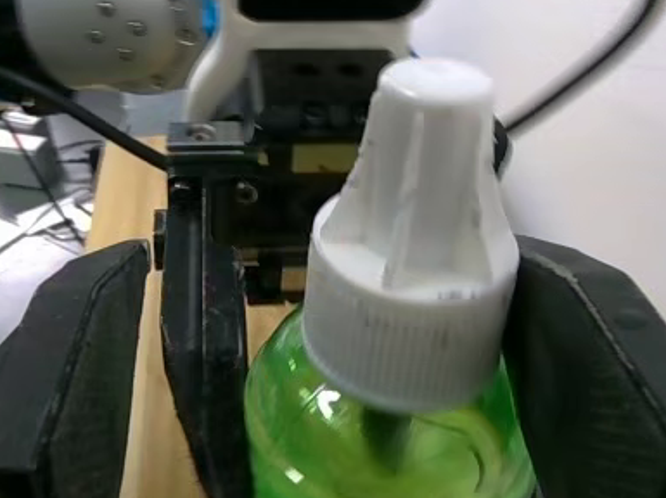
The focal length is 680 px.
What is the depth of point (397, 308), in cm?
8.1
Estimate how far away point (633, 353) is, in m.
0.067
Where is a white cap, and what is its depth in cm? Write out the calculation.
Position in the image: (414, 258)
Edges: (382, 409), (452, 63)
Span in pixels = sqrt((452 - 382)^2 + (409 - 63)^2) = 353 px
True span ≈ 4.5 cm
Distance from the camera = focal length * true span / span in pixels = 680 * 4.5 / 353 = 8.7 cm
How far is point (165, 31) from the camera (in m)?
0.241
